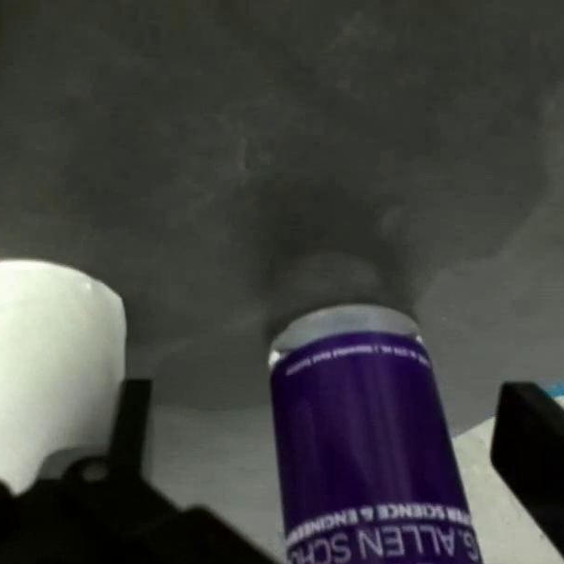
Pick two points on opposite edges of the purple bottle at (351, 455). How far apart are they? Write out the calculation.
Real span ≈ 4.8 cm
Edges: (278, 463), (452, 446)
Span in the image = √((452 - 278)² + (463 - 446)²) = 175 px
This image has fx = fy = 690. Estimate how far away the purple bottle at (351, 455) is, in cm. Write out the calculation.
Depth = focal length · real span / span in the image = 690 · 4.8 / 175 = 18.9 cm
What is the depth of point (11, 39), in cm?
13.2
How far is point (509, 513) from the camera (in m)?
1.116
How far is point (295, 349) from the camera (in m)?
0.210
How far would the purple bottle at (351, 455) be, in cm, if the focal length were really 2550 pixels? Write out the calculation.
Depth = focal length · real span / span in the image = 2550 · 4.8 / 175 = 69.9 cm
